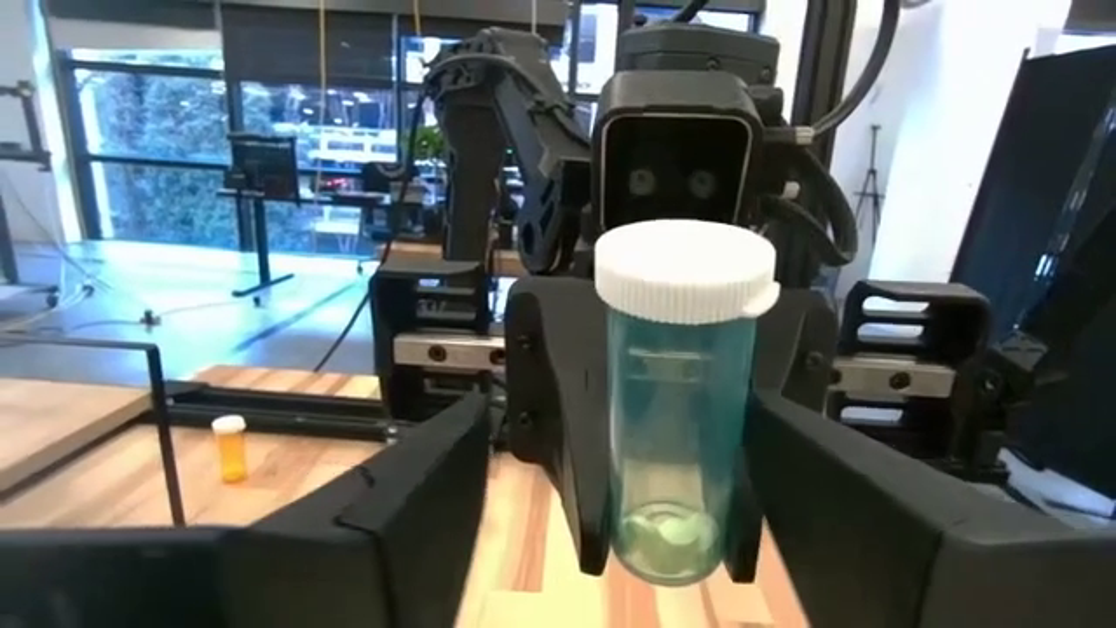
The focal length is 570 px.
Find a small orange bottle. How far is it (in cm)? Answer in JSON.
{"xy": [231, 426], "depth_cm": 54.0}
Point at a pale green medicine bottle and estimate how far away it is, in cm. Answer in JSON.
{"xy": [687, 288], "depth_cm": 7.5}
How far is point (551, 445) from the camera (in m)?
0.159
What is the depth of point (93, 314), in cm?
329.8
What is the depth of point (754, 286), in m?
0.077
